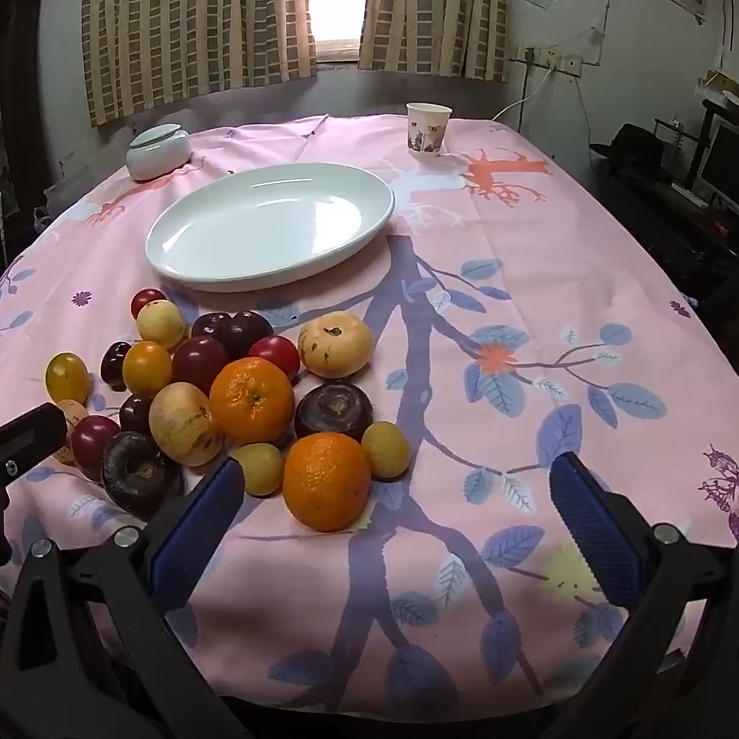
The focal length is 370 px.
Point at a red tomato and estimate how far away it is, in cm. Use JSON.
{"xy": [275, 349], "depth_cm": 21.1}
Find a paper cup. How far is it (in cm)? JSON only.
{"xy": [428, 120], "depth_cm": 48.0}
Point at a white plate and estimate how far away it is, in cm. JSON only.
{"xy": [278, 225], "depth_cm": 35.1}
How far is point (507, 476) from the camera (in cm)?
18.1
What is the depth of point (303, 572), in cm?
12.7
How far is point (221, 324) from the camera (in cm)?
23.0
